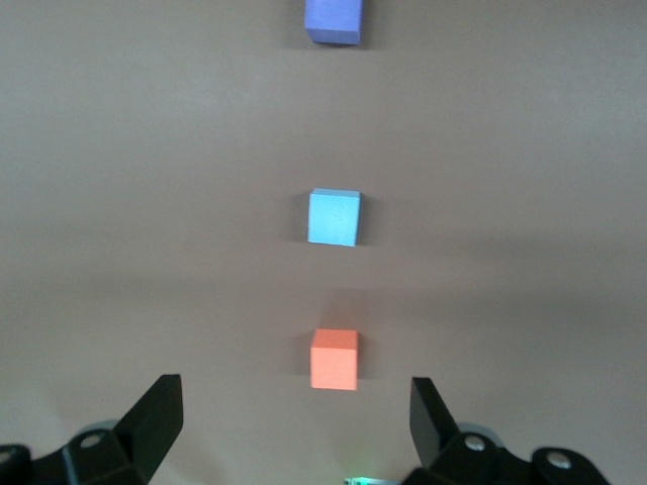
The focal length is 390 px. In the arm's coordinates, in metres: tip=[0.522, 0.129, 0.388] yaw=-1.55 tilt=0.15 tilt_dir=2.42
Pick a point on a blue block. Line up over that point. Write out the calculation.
Blue block: at (334, 214)
Where the gripper would land: (341, 231)
Offset right in the image ≈ -0.009 m
Offset up in the image ≈ 0.021 m
Image right, in the arm's axes = (cos(yaw), sin(yaw)) = (cos(-1.55), sin(-1.55)) = (0.021, -1.000)
Image up, in the arm's axes = (-sin(yaw), cos(yaw)) = (1.000, 0.021)
Move = offset right × image right + offset up × image up = -0.009 × (0.021, -1.000) + 0.021 × (1.000, 0.021) = (0.021, 0.009) m
New position = tip + move = (0.522, 0.129) + (0.021, 0.009) = (0.543, 0.138) m
Distance to move = √(0.021² + 0.009²) = 0.023 m
Already lined up (within 0.02 m)? 0.023 ≥ 0.02, so no
